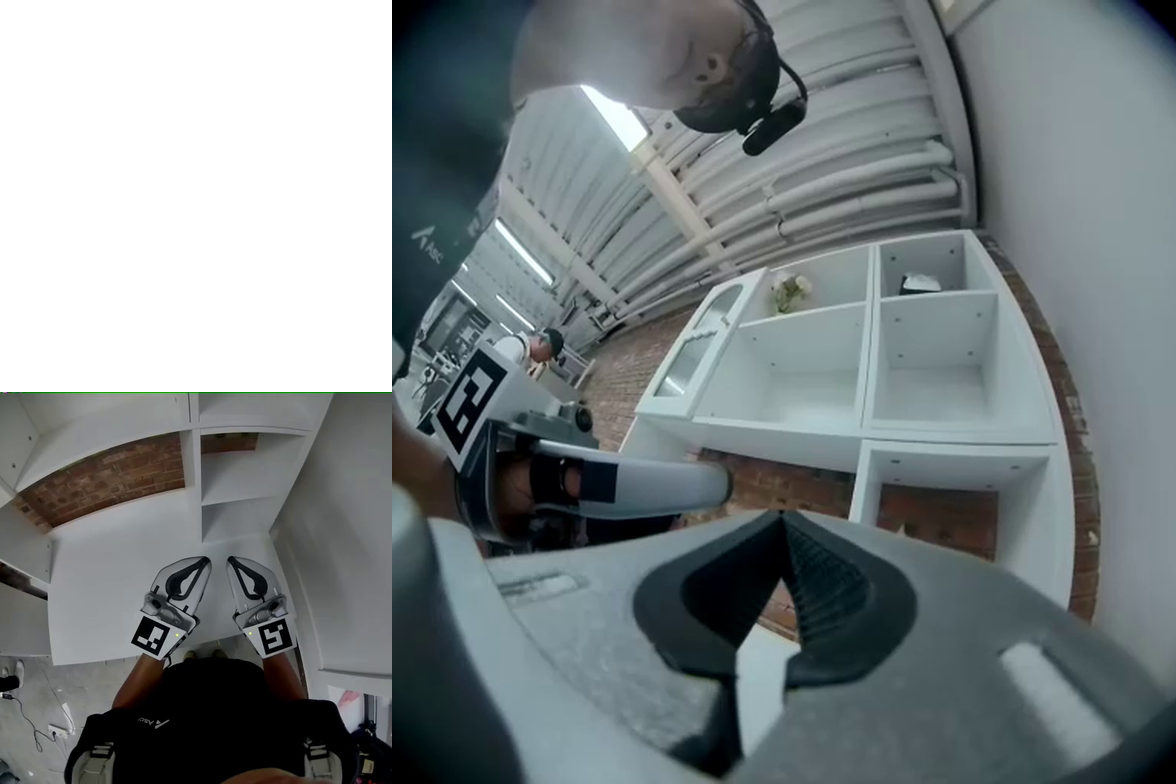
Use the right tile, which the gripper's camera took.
Query: What depth would a depth sensor at the camera report for the small plant located at (791,288)? No need to be exact.
Result: 31 in
Query: For this image, determine the depth of the spot at pixel (803,343). No need to be exact.
Result: 28 in
Query: Determine whether the spot at pixel (626,420) is located at a distance greater than 40 in from the camera.
Result: yes
Query: Could you estimate how far the spot at pixel (645,352) is from the camera? No need to be exact.
Result: 78 in
